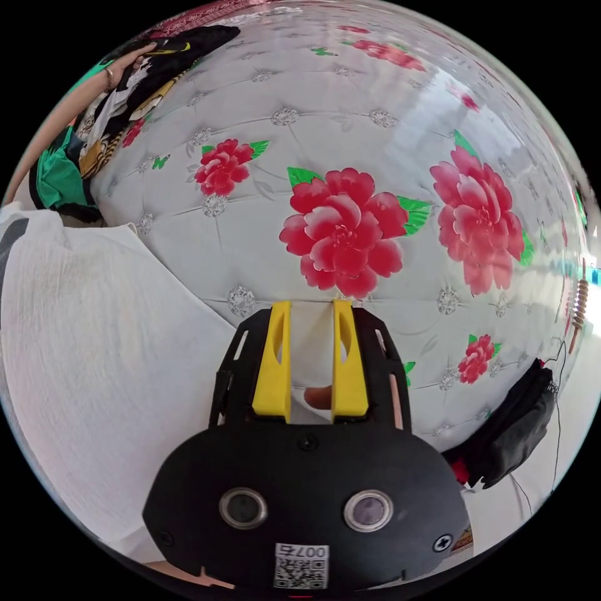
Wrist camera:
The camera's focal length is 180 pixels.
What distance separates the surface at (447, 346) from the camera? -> 0.178 m
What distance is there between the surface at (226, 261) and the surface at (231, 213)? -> 0.054 m
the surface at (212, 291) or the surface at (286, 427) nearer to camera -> The surface at (286, 427)
